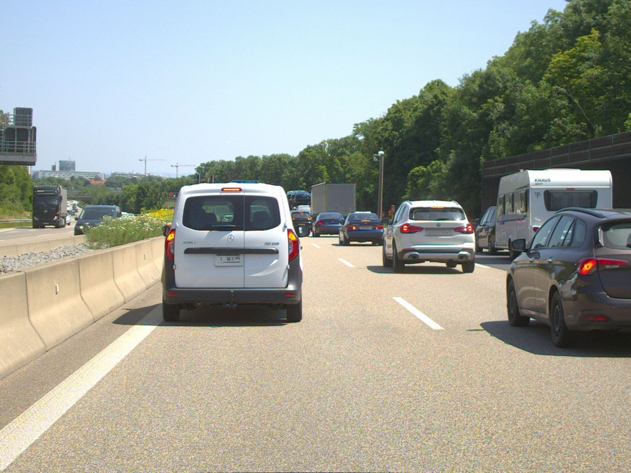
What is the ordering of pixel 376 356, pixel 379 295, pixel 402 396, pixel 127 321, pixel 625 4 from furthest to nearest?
1. pixel 625 4
2. pixel 379 295
3. pixel 127 321
4. pixel 376 356
5. pixel 402 396

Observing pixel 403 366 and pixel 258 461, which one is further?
pixel 403 366

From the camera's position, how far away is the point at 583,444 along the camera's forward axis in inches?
332

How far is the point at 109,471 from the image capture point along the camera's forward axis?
24.6ft

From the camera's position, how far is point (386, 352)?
13602 millimetres

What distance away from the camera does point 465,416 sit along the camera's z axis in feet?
31.1

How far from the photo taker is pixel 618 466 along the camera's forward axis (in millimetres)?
7867

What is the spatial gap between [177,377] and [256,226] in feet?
16.3

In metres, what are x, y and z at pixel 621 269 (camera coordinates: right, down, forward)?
(2.97, 0.32, 13.15)

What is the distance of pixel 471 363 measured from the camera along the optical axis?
12605 mm

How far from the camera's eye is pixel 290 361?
12.7 metres

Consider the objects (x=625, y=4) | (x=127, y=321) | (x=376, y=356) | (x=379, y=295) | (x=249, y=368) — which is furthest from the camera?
(x=625, y=4)

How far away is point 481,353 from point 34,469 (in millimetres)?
6757

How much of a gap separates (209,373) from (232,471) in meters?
4.27

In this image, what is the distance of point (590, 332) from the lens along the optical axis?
1366cm

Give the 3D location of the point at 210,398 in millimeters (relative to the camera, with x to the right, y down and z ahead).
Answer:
(-803, 1233, 10352)

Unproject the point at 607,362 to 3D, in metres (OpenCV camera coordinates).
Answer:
(2.76, 1.18, 12.85)

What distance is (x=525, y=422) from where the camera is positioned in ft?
30.4

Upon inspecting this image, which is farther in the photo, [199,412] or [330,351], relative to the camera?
[330,351]

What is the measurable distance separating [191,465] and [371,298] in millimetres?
13315

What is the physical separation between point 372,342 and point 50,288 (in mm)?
3492

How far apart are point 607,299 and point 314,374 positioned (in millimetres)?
3157

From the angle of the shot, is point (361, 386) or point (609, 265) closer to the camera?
point (361, 386)
